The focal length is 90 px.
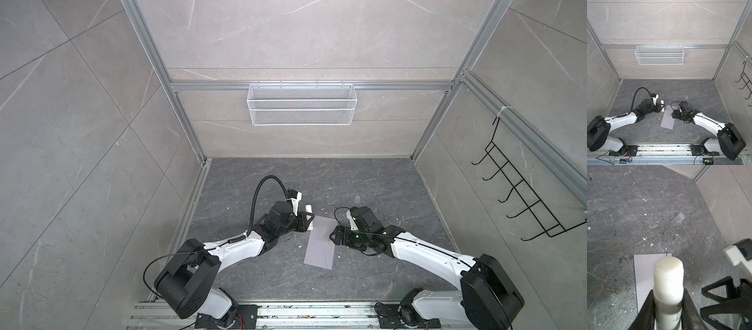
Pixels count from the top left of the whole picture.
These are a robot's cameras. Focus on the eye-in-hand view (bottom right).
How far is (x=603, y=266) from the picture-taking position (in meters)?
0.173

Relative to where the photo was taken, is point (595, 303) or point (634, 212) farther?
point (634, 212)

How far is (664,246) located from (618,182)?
213 mm

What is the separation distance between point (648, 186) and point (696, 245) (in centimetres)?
27.1

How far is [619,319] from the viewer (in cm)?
16.3

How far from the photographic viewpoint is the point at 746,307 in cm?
12.9

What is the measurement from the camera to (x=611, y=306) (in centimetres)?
16.2

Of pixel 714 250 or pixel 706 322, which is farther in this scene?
pixel 714 250

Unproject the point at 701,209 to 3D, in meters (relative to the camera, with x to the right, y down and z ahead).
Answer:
(0.185, -0.207, 0.524)

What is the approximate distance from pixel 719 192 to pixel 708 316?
66.3 cm

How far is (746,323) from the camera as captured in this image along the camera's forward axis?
13.3 centimetres

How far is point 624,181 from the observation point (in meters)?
0.263

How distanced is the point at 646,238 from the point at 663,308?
196 millimetres

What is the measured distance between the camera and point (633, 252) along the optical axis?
213 mm

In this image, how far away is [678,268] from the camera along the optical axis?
6.5 centimetres

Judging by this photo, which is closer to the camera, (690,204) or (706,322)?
(706,322)

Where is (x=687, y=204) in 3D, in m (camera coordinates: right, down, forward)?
(0.091, -0.202, 0.448)

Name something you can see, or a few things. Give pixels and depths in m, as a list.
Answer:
- uncapped white glue stick (668, 277): 0.062 m
